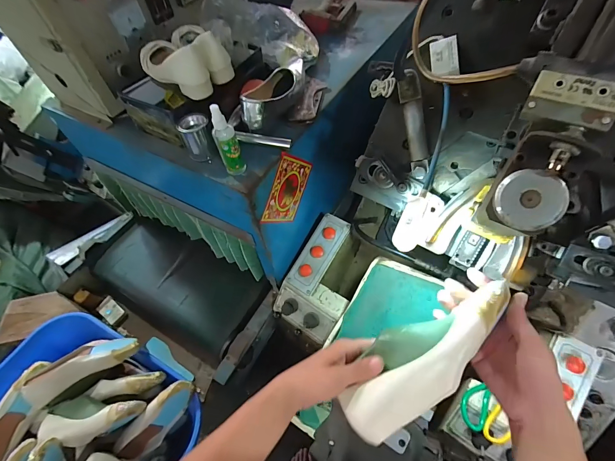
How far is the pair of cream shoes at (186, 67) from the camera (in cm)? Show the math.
Endpoints: (158, 40), (202, 100)
Actual size ≈ 15.3 cm
Apparent size = sqrt((202 - 158)^2 + (100 - 40)^2) = 74 px
Focal length ≈ 310 px
Distance from the camera = focal length * actual size / apparent size = 310 * 15.3 / 74 = 64.1 cm
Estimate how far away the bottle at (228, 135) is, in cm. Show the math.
Endpoints: (211, 103), (239, 174)
Actual size ≈ 13.9 cm
Apparent size = sqrt((239 - 211)^2 + (174 - 103)^2) = 76 px
Distance from the camera = focal length * actual size / apparent size = 310 * 13.9 / 76 = 56.7 cm
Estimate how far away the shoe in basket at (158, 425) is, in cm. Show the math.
Endpoints: (192, 383), (122, 458)
Actual size ≈ 24.3 cm
Apparent size = sqrt((192 - 122)^2 + (458 - 383)^2) = 103 px
Distance from the camera = focal length * actual size / apparent size = 310 * 24.3 / 103 = 73.1 cm
